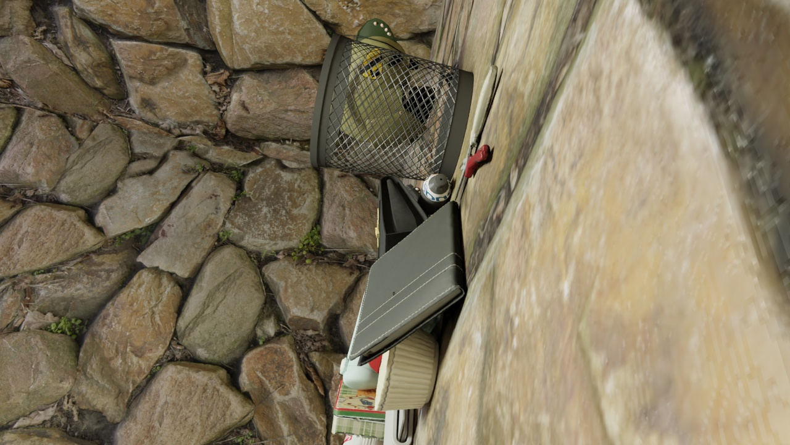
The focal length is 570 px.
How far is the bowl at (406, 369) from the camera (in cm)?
70.3
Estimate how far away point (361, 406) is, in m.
0.970
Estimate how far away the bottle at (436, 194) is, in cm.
89.7
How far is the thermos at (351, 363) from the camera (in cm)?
105.2
